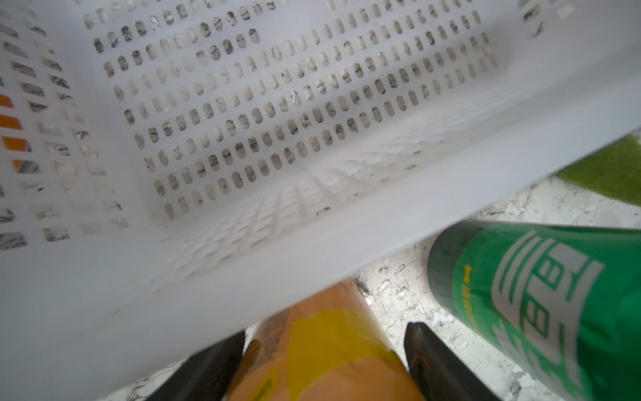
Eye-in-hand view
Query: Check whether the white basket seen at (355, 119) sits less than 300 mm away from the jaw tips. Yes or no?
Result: Yes.
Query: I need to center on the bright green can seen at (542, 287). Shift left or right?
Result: Right.
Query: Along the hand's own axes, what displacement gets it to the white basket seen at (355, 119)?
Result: 22 mm to the right, 67 mm up and 103 mm forward.
